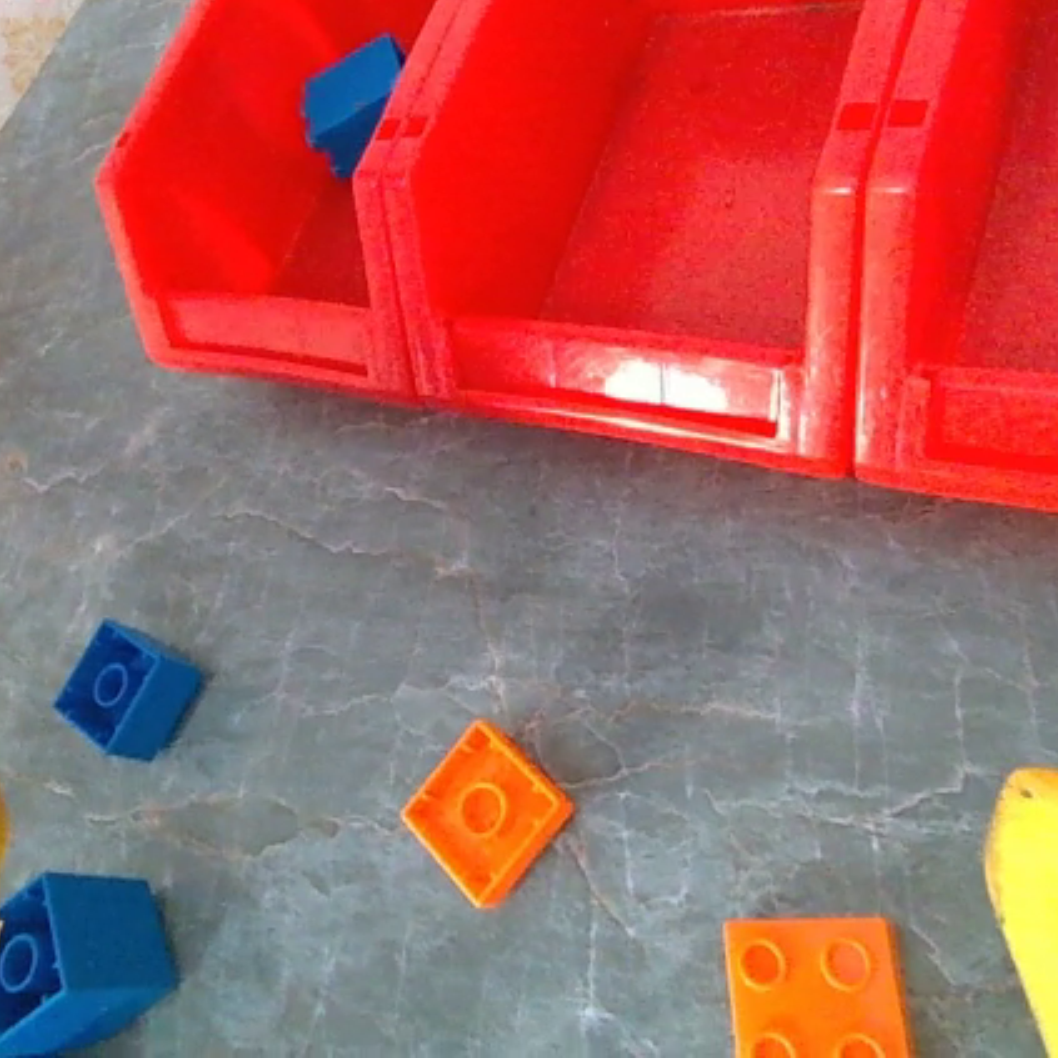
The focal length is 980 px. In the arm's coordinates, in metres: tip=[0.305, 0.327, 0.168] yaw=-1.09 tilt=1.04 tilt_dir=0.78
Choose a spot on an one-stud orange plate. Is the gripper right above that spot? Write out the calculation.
One-stud orange plate: at (488, 809)
Spot straight below the gripper: (795, 909)
Error right in the image ≈ -0.073 m
Error up in the image ≈ 0.027 m
Image right, in the arm's axes = (cos(yaw), sin(yaw)) = (cos(-1.09), sin(-1.09)) = (0.462, -0.887)
Image up, in the arm's axes = (-sin(yaw), cos(yaw)) = (0.887, 0.462)
Move = error right * image right + error up * image up = -0.073 * (0.462, -0.887) + 0.027 * (0.887, 0.462) = (-0.010, 0.077) m
New position = tip + move = (0.305, 0.327) + (-0.010, 0.077) = (0.295, 0.404) m
Length of the move = sqrt((-0.010)^2 + 0.077^2) = 0.078 m
Lined up (within 0.02 m)? 0.078 >= 0.02, so no
